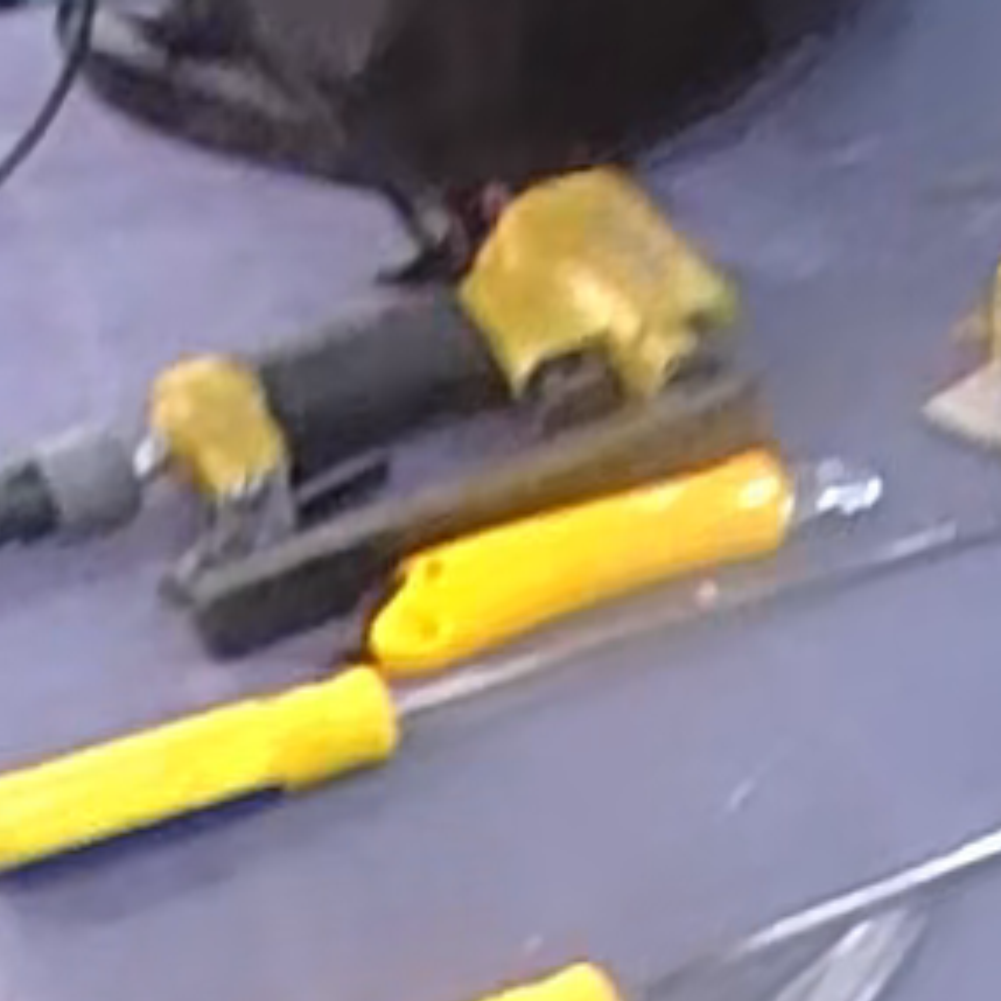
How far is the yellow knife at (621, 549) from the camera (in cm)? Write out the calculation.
Edges: (363, 655), (872, 472)
Actual span parallel to the image plane ≈ 15.2 cm
Span in the image = √((872 − 363)² + (655 − 472)²) = 541 px
Focal length ≈ 2610 px
Distance from the camera = focal length × actual span / span in the image = 2610 × 15.2 / 541 = 73.3 cm
